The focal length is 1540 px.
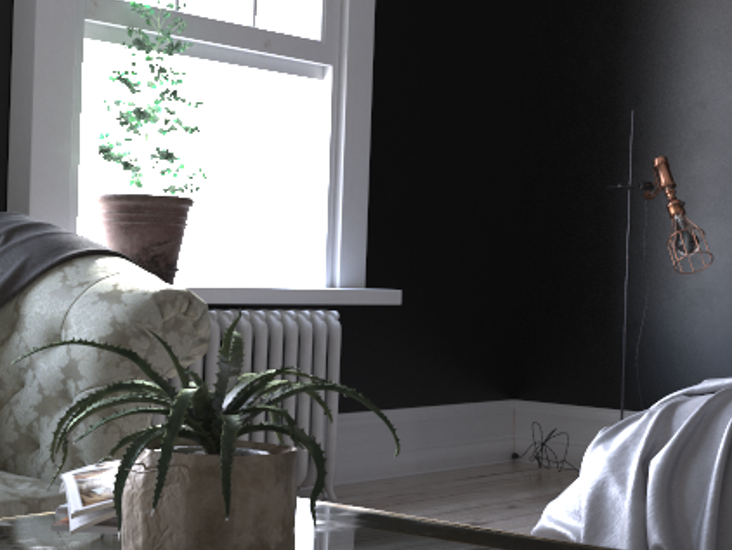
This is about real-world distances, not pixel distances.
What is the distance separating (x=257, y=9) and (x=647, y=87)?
7.19ft

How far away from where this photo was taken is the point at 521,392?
26.8 feet

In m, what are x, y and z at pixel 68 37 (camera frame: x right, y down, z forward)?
(-1.09, -0.87, 5.78)

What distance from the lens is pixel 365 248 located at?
7.05 m

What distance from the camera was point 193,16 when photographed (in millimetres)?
6276

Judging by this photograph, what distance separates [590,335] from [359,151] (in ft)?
5.63

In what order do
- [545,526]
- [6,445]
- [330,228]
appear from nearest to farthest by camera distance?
1. [6,445]
2. [545,526]
3. [330,228]

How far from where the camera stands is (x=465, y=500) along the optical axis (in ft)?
22.1

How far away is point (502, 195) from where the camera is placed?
26.5 feet

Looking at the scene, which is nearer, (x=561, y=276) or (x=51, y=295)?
(x=51, y=295)

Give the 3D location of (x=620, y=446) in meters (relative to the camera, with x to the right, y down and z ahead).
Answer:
(0.77, 0.52, 4.59)

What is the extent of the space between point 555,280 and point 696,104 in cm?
120

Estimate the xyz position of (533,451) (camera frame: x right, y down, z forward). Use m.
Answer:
(0.88, 0.93, 8.06)

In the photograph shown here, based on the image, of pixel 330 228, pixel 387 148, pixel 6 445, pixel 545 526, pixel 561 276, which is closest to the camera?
pixel 6 445

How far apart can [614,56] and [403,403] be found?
2.09m

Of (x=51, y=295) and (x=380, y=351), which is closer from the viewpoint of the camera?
(x=51, y=295)

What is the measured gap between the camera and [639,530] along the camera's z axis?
14.0 feet

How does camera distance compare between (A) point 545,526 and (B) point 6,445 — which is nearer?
(B) point 6,445

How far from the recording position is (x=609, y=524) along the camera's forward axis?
4.38 m

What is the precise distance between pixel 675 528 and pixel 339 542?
6.47ft

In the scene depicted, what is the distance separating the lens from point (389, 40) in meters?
7.35

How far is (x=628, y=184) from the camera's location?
775cm

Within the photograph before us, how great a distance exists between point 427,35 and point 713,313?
6.42ft
